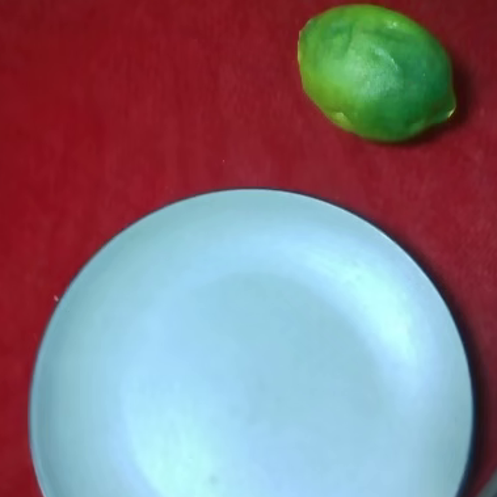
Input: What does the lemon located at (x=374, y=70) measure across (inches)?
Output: 3.0
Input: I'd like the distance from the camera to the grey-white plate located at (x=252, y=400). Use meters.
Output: 0.422
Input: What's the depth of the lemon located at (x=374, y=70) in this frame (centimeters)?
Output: 40.8
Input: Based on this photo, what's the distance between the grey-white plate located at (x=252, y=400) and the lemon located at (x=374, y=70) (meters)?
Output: 0.182
